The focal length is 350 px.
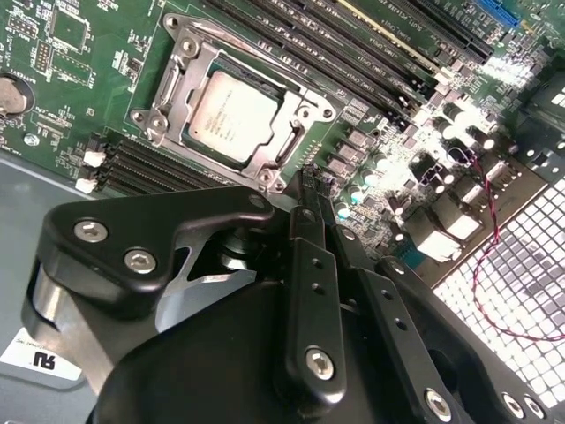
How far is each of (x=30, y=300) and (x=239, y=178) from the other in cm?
15.3

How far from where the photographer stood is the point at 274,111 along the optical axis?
192mm

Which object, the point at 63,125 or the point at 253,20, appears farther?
the point at 63,125

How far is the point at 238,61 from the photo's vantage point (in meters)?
0.183

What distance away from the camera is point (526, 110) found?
19.9 centimetres

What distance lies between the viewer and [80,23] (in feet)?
0.575

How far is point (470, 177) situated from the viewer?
216mm

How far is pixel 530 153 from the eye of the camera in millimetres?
204

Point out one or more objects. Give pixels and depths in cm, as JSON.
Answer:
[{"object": "cpu cover", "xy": [289, 141], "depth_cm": 20.6}]

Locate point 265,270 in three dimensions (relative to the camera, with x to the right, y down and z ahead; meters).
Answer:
(-0.005, 0.020, 0.113)

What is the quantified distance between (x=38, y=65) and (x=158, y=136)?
7.1cm

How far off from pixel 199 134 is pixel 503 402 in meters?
0.177

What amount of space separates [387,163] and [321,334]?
159 millimetres

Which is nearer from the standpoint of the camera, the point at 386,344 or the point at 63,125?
the point at 386,344

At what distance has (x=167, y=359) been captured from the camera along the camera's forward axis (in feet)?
0.200

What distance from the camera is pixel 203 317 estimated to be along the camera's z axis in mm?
74

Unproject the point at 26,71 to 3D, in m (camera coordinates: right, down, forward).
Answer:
(-0.138, -0.075, 0.188)

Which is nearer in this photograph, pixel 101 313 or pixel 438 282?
pixel 101 313
